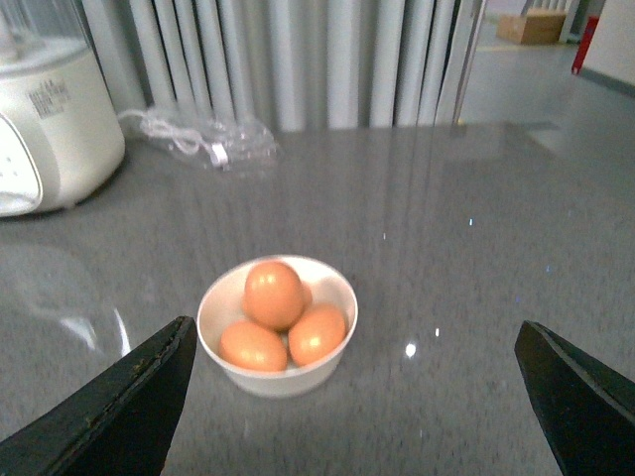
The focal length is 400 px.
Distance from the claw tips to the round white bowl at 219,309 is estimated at 0.233 m.
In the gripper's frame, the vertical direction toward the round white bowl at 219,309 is down.
